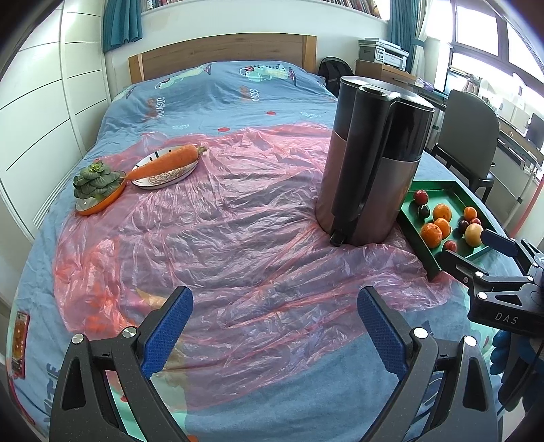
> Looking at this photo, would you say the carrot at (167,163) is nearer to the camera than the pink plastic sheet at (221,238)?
No
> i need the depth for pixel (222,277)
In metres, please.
0.27 m
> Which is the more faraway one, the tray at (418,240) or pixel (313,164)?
Pixel (313,164)
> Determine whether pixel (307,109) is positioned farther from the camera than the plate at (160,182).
Yes
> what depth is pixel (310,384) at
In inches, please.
7 in
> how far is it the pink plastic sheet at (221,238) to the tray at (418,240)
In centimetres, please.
32 cm
